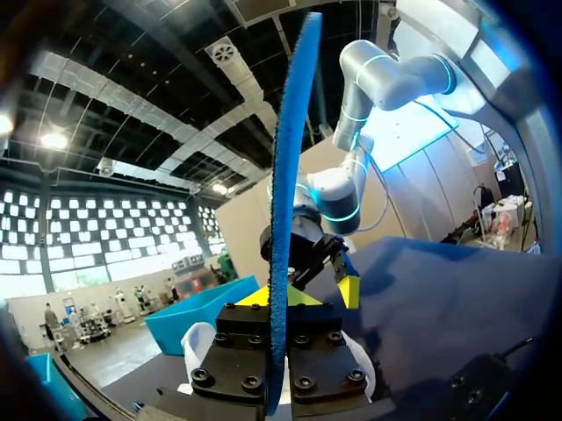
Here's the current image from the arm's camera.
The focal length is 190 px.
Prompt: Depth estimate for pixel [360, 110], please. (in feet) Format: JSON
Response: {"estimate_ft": 1.4}

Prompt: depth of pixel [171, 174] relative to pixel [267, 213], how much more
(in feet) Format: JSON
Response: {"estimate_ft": 16.0}

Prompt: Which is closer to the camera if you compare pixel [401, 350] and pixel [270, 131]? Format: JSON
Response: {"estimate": "pixel [401, 350]"}

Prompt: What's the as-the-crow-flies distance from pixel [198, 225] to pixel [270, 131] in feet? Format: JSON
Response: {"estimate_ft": 17.4}

